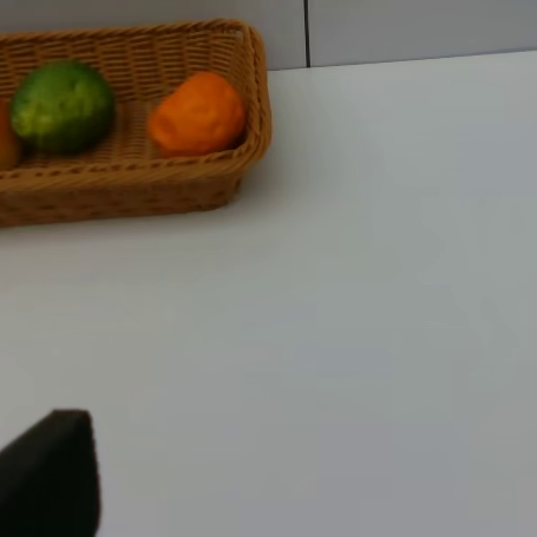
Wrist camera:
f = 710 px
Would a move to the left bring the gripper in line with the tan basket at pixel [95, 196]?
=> Yes.
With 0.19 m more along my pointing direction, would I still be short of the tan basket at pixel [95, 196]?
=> Yes.
